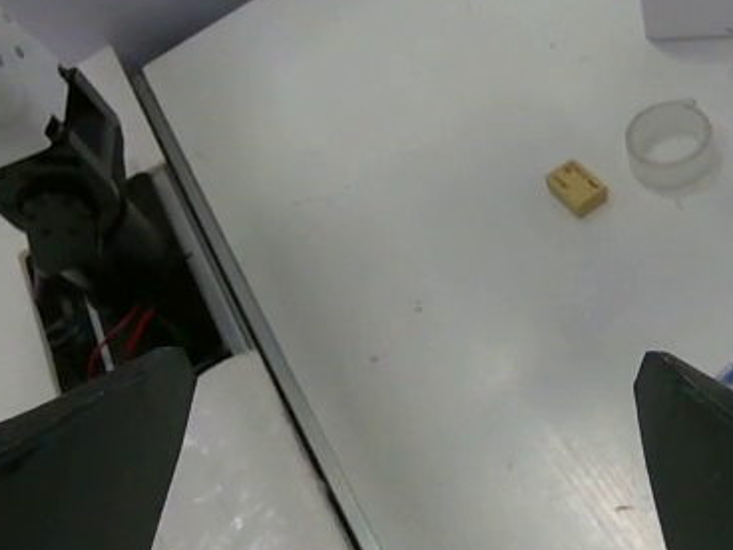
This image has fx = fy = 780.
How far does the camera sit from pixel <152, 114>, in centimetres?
66.6 centimetres
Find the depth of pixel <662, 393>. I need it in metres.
0.129 metres
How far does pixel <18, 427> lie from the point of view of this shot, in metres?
0.106 metres
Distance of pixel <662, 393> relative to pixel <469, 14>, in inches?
20.2 inches
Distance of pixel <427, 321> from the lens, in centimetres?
45.0 centimetres
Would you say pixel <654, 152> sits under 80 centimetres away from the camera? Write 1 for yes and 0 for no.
1
